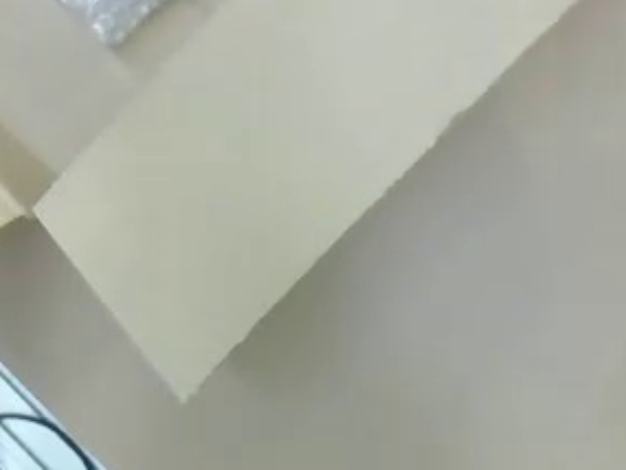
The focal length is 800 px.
1. Based on this photo, what's the distance between the point at [266, 18] and the point at [313, 413] (millimetres)?
224 mm.
2. What's the depth of the point at [313, 413] in this frame (millimetres)?
441 mm.
3. Say the depth of the point at [449, 394]. Give it in millimetres.
441 mm.
4. Relative to the camera, is the point at [222, 62] farther off than the point at [526, 258]?
No.
5. Report the point-to-point distance between the point at [526, 258] and the point at [449, 394]. Give it in millimetres.
89 mm.
6. Let me check the distance from the point at [29, 95] to the point at [512, 253]. Give it in millimetres.
289 mm.
7. Depth ordering question: the point at [29, 95] in front of the point at [266, 18] relative to the camera?
No.
